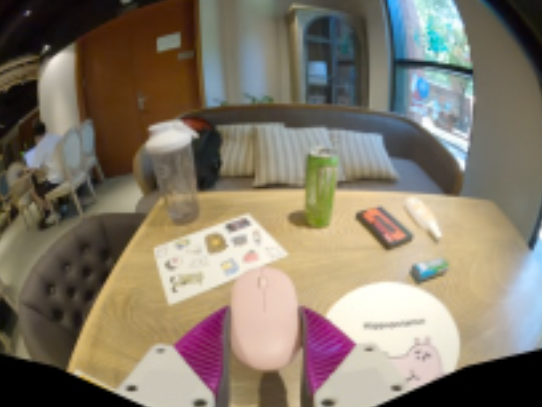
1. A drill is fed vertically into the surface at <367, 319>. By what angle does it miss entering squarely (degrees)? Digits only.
1
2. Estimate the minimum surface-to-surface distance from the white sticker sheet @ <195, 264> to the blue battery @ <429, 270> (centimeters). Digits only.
22.8
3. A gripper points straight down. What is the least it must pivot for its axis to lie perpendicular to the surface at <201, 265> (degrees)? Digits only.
0
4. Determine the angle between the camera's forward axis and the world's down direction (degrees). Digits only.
59
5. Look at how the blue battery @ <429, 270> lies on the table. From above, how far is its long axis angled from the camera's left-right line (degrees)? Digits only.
3
